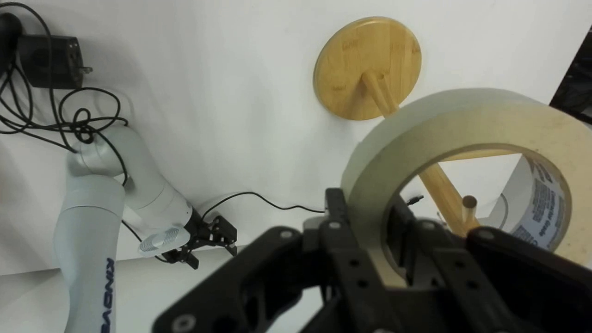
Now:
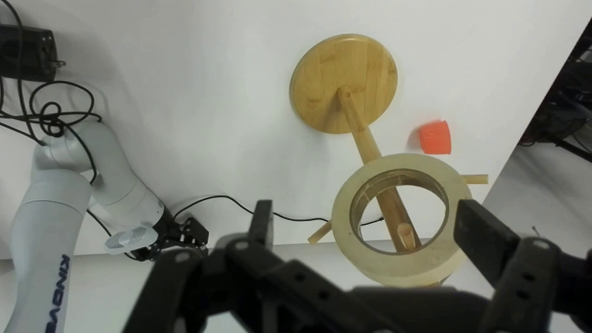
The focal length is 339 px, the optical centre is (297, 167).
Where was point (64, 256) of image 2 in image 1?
[108, 259]
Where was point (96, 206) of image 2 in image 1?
[127, 210]
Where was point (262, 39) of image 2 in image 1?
[284, 30]
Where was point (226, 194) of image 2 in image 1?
[252, 190]
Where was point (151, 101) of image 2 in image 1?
[176, 101]
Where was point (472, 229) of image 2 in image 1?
on the gripper
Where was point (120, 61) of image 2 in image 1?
[145, 63]
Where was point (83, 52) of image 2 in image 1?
[108, 56]
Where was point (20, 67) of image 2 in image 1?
[51, 75]
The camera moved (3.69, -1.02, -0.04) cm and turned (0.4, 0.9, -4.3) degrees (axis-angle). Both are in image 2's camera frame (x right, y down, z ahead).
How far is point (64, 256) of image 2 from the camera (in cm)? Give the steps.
Same point in image 1: (108, 259)
Lens distortion: small
Without the rotation = (108, 259) rotated by (-0.4, -0.9, 4.3) degrees = (94, 248)
Shift in x = 94 − 64 = 30 px
Pixels from centre = 94 − 297 = -203 px
Depth = (focal length × move right − pixels from centre × move ahead) ÷ shift = (339 × 3.69 − (-203) × (-0.04)) ÷ 30 = (1250.91 − 8.12) ÷ 30 = 1242.79 ÷ 30 = 41.4 cm
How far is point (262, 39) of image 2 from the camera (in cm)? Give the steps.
Same point in image 1: (284, 30)
Lens distortion: small
Without the rotation = (284, 30) rotated by (-0.4, -0.9, 4.3) degrees = (289, 32)
Shift in x = 289 − 262 = 27 px
Pixels from centre = 289 − 297 = -8 px
Depth = (focal length × move right − pixels from centre × move ahead) ÷ shift = (339 × 3.69 − (-8) × (-0.04)) ÷ 27 = (1250.91 − 0.32) ÷ 27 = 1250.59 ÷ 27 = 46.3 cm
